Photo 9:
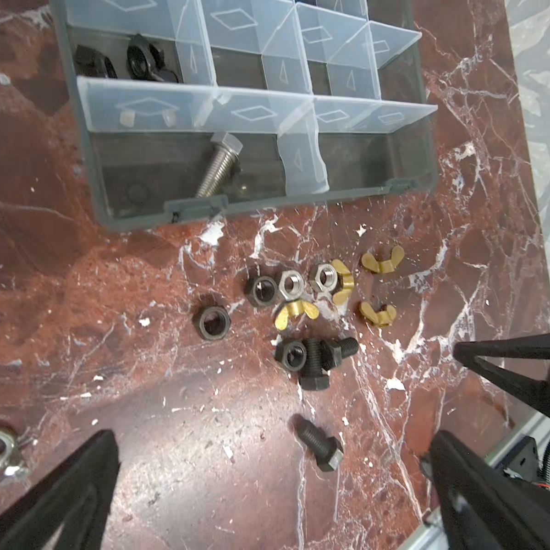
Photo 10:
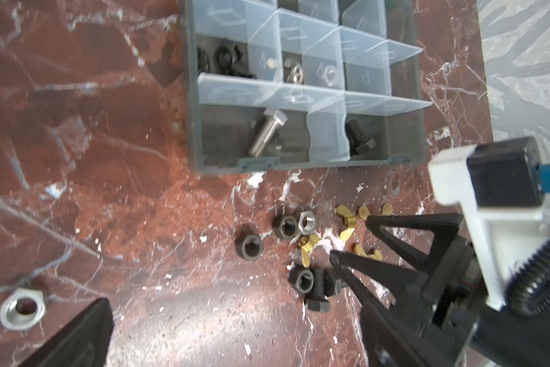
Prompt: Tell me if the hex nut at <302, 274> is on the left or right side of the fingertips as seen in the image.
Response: Right

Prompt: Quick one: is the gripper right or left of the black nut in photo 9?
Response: Right

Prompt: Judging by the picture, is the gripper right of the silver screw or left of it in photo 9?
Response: Right

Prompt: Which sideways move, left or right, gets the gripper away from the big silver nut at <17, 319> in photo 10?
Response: Right

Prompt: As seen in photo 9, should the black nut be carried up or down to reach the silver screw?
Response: Up

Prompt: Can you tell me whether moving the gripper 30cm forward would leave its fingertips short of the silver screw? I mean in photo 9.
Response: No

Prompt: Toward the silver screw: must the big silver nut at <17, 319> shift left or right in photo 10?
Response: Right

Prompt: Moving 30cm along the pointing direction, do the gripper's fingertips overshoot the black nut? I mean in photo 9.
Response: Yes

